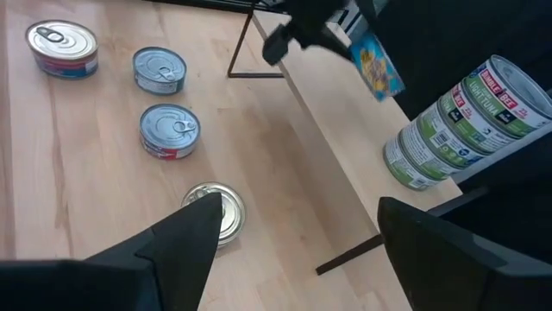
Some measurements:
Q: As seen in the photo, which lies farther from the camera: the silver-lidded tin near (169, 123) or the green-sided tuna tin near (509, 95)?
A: The silver-lidded tin
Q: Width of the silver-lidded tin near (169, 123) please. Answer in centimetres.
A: 8.2 cm
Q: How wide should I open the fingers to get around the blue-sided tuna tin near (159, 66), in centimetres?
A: 8.2 cm
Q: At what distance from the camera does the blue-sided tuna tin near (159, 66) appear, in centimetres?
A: 47.1 cm
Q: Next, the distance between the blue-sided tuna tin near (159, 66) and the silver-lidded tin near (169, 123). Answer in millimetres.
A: 123 mm
